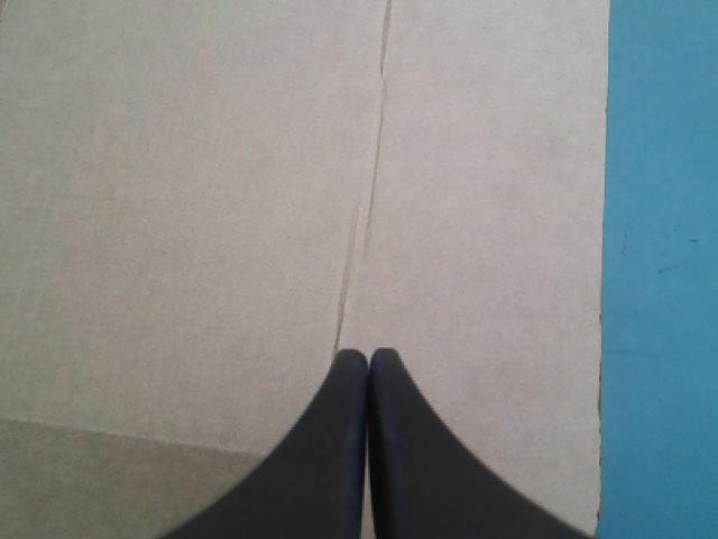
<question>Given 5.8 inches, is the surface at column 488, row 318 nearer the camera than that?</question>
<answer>no</answer>
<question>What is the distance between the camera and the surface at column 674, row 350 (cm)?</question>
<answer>22 centimeters</answer>
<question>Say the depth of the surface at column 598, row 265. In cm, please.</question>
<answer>23 centimeters</answer>
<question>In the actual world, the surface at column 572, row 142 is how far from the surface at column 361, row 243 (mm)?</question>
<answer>102 millimeters</answer>
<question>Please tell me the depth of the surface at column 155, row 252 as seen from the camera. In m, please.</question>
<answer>0.24 meters</answer>
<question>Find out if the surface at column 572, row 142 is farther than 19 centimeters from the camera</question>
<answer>yes</answer>
